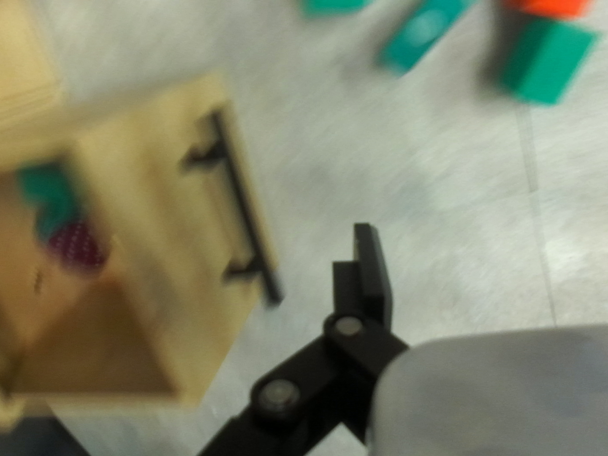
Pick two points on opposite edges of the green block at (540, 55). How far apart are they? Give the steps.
Physical size ≈ 3.5 cm
Edge pixels: (518, 42), (573, 75)
Apparent size = sqrt((573 - 518)^2 + (75 - 42)^2) = 64 px
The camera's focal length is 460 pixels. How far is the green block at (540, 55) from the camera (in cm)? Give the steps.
Distance = focal length * physical size / apparent size = 460 * 3.5 / 64 = 25.2 cm
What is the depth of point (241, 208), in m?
0.285
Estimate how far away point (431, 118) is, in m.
0.302
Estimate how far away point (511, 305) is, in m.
0.360
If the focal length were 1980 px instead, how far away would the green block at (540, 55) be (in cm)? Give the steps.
Distance = focal length * physical size / apparent size = 1980 * 3.5 / 64 = 108.3 cm
